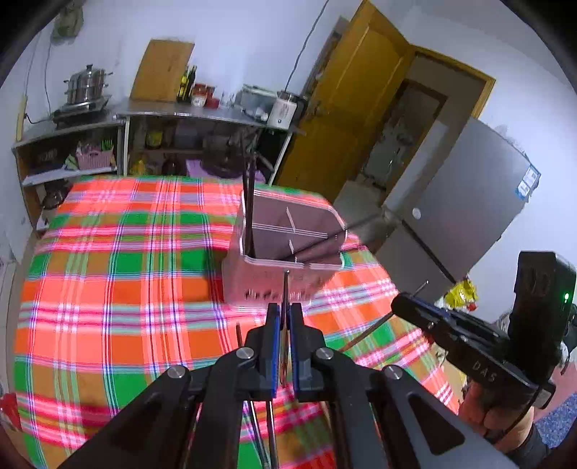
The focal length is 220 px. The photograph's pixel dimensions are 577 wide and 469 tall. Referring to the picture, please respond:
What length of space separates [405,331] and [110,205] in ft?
2.224

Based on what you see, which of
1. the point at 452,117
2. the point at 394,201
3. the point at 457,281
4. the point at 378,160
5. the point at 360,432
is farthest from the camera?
the point at 378,160

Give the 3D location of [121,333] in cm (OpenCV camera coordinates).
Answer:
(-21.1, 10.4, 21.1)

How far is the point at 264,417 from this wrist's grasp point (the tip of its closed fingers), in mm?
193

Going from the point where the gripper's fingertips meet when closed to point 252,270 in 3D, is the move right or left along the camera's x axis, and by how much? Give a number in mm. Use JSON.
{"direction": "left", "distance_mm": 40}

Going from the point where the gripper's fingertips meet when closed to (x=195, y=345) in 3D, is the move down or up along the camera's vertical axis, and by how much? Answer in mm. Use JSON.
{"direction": "down", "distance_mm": 85}

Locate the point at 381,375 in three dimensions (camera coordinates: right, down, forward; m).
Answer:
(0.033, 0.043, 0.064)

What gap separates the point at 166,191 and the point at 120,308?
0.311m

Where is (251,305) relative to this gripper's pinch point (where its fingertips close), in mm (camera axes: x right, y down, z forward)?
(-52, 45, 192)

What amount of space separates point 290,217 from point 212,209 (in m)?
0.223

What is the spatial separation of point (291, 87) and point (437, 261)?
1652 mm

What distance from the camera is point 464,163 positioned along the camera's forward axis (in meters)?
0.785

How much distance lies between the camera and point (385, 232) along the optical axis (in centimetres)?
248.1

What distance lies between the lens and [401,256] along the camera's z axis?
46.21 inches

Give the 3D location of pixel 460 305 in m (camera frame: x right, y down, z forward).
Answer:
(1.069, 0.323, 1.021)

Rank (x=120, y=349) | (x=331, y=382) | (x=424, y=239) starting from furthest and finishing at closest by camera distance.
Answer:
1. (x=424, y=239)
2. (x=120, y=349)
3. (x=331, y=382)

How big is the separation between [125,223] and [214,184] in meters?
0.268

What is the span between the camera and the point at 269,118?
1219 millimetres

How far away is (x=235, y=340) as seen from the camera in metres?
0.280

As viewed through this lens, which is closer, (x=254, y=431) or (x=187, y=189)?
(x=254, y=431)

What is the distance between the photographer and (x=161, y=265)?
305 millimetres

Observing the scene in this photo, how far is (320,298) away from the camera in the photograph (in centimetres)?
39.3

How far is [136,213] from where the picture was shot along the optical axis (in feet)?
1.159

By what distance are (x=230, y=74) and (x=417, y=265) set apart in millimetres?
1741

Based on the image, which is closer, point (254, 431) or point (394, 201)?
point (254, 431)

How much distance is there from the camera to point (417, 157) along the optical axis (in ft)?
7.908

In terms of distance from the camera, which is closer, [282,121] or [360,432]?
[360,432]
